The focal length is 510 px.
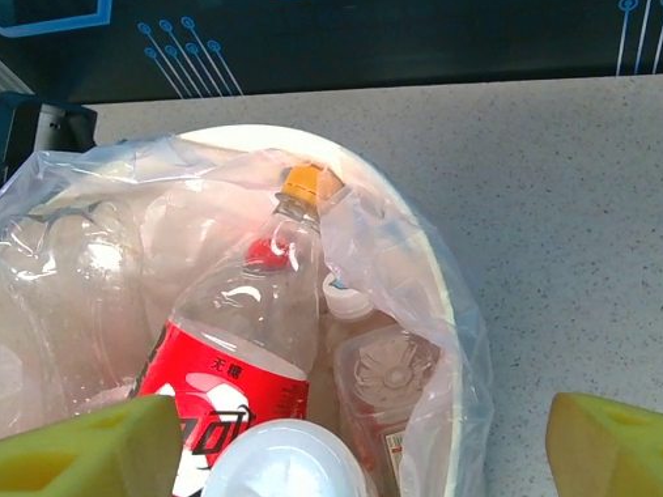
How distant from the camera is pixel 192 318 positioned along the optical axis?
22.8 centimetres

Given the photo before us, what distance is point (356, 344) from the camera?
274 millimetres

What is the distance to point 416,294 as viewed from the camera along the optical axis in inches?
6.91

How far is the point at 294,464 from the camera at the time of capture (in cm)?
17.1

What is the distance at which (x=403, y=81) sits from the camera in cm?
65.4

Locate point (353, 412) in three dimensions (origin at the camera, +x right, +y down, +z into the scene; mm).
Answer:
(11, 82, 258)

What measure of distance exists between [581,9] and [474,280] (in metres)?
0.30

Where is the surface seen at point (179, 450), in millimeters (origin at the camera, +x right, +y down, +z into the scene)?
(-28, 37, 97)

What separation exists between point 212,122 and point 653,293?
59.2cm

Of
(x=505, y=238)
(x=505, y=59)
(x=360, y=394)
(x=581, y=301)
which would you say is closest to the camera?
(x=360, y=394)

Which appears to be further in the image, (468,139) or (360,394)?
(468,139)

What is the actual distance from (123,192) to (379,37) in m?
0.45

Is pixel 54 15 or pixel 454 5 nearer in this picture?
pixel 454 5

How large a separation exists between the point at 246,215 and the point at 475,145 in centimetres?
37.1

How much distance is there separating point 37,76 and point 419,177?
0.68m

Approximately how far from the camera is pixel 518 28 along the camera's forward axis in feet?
1.78

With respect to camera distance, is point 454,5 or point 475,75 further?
point 475,75

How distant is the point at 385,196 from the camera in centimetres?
19.8

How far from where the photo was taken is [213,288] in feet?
0.79

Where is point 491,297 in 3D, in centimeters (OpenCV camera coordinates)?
(14.9, 4.6, 47.5)

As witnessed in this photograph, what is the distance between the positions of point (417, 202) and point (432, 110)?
13.9 cm

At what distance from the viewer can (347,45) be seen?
626 millimetres

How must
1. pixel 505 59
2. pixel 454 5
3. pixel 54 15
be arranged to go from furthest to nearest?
pixel 54 15
pixel 505 59
pixel 454 5
